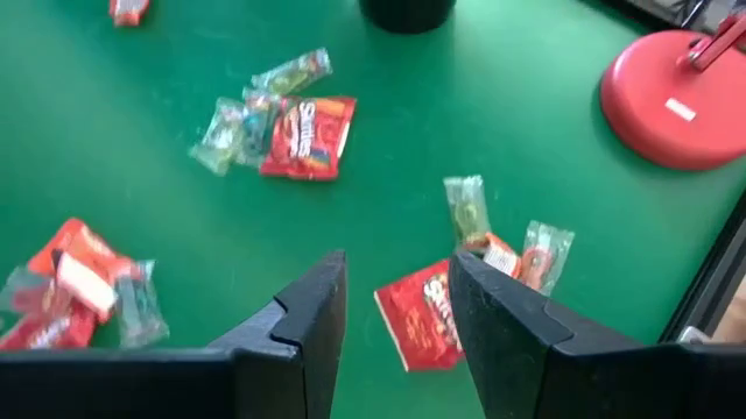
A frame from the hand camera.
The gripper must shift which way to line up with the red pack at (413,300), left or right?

right

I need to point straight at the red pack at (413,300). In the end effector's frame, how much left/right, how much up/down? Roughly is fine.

right by 2 centimeters, down by 13 centimeters

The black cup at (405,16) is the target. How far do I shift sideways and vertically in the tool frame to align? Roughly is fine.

right by 2 centimeters, up by 10 centimeters

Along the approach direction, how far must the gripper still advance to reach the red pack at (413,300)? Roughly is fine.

about 18 centimeters

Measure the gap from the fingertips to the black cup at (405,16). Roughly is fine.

about 36 centimeters

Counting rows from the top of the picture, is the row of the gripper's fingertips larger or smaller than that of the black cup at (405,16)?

larger

